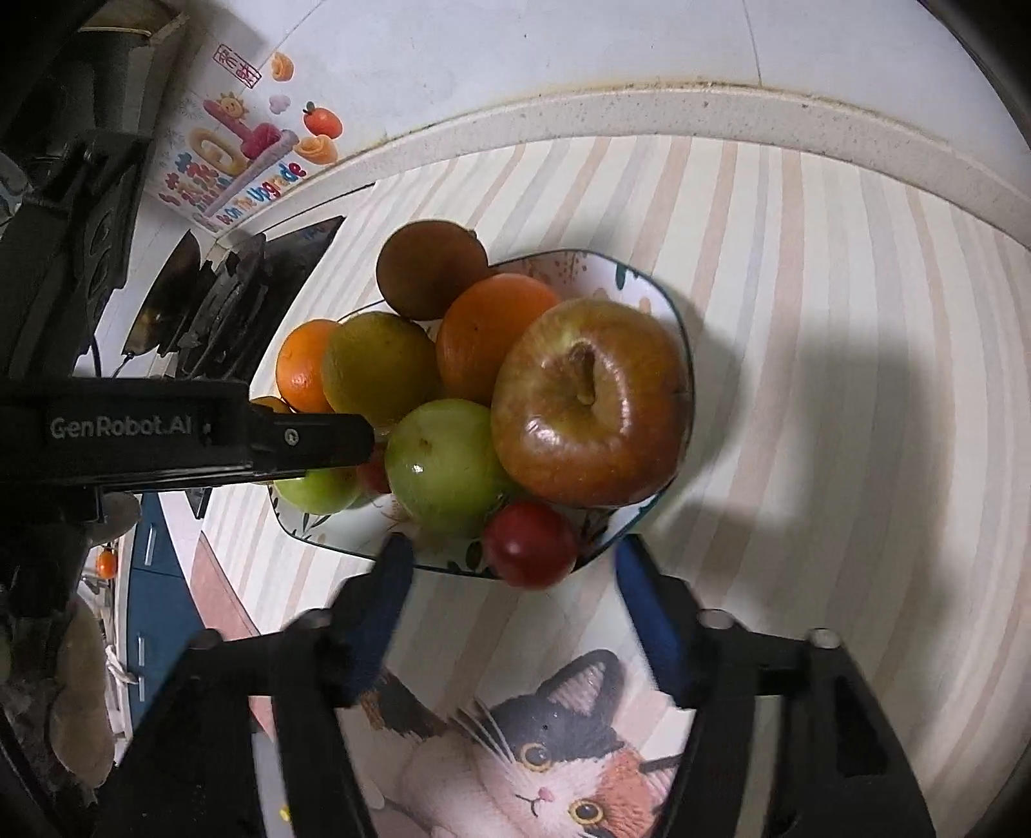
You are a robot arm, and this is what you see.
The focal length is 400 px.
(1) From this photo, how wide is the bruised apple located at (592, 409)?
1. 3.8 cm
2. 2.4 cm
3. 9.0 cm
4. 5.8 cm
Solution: 4. 5.8 cm
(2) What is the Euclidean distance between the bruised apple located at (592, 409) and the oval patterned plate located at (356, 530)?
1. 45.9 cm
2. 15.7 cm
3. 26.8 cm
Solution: 2. 15.7 cm
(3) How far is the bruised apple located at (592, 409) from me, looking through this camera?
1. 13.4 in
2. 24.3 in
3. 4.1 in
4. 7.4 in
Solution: 3. 4.1 in
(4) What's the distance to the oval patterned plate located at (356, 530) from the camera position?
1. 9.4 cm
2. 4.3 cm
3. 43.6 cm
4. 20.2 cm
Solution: 4. 20.2 cm
